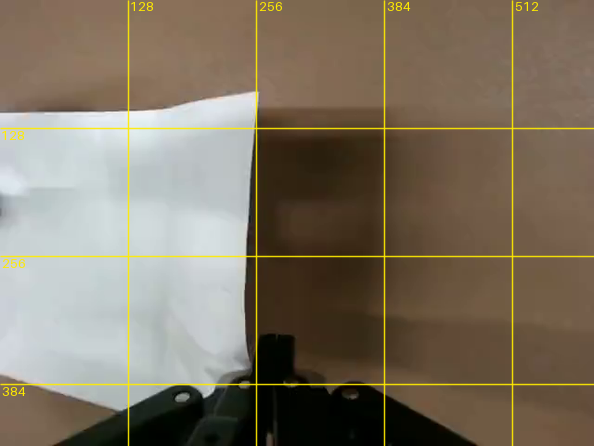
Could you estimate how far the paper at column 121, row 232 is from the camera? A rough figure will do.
22 cm
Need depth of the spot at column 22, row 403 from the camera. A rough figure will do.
31 cm
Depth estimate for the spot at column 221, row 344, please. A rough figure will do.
19 cm
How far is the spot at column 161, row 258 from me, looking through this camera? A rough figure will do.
22 cm
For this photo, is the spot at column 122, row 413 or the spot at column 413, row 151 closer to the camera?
The spot at column 122, row 413
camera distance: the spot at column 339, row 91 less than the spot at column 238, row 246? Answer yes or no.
Yes
